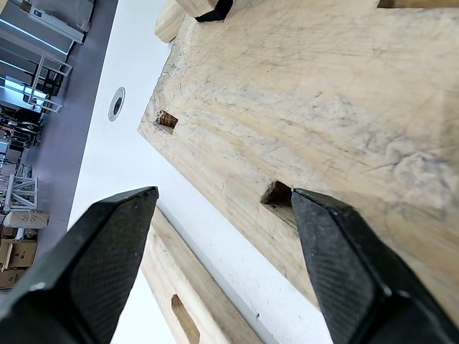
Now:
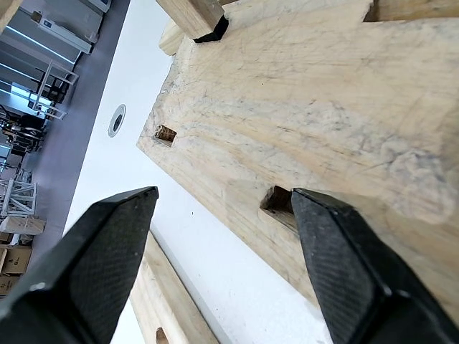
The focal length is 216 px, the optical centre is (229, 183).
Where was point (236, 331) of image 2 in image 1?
[250, 293]
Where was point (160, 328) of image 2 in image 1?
[175, 295]
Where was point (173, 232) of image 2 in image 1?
[182, 207]
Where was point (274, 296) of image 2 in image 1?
hidden
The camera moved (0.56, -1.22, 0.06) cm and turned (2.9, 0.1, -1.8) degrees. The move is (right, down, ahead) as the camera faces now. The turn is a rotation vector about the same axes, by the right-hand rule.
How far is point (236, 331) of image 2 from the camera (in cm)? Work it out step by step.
In image 1: (250, 293)
Lens distortion: small
Without the rotation = (250, 293) rotated by (-2.9, -0.1, 1.8) degrees = (246, 308)
Shift in y = 308 - 331 = -23 px
Pixels from centre = 308 - 183 = 125 px
Depth = (focal length * move down - pixels from centre * move ahead) / shift = (216 * (-1.22) - 125 * 0.06) / (-23) = (-263.52 - 7.5) / (-23) = -271.02 / (-23) = 11.8 cm
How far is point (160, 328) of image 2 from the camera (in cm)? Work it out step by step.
In image 1: (175, 295)
Lens distortion: small
Without the rotation = (175, 295) rotated by (-2.9, -0.1, 1.8) degrees = (169, 307)
Shift in y = 307 - 328 = -21 px
Pixels from centre = 307 - 183 = 124 px
Depth = (focal length * move down - pixels from centre * move ahead) / shift = (216 * (-1.22) - 124 * 0.06) / (-21) = (-263.52 - 7.44) / (-21) = -270.96 / (-21) = 12.9 cm
